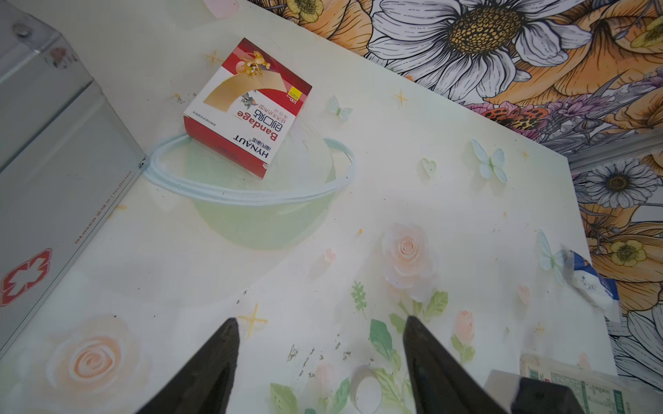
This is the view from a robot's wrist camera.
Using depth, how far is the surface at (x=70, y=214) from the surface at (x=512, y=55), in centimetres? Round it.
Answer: 63 cm.
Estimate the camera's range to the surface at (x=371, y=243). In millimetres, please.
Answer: 350 mm.
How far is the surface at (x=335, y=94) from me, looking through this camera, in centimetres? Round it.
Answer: 39 cm.
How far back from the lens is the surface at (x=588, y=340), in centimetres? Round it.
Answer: 49 cm.
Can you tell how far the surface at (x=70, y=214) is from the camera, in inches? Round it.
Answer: 7 in.
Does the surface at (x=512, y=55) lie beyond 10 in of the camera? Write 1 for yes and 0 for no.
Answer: 1
